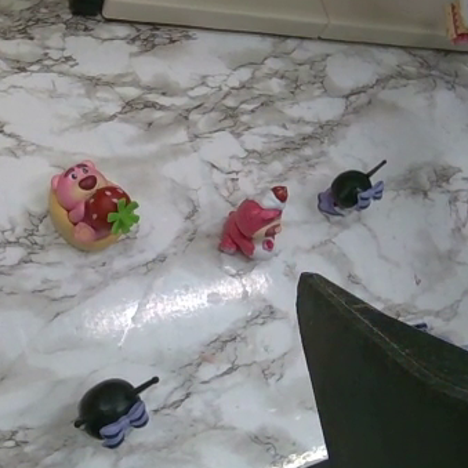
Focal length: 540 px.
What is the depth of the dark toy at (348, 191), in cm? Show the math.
True span ≈ 5.7 cm
Edges: (317, 201), (382, 182)
Span in the image = √((382 − 317)² + (201 − 182)²) = 68 px
Distance = focal length × true span / span in the image = 540 × 5.7 / 68 = 45.3 cm
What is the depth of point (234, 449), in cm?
37.4
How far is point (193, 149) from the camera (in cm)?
46.0
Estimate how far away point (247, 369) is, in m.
0.399
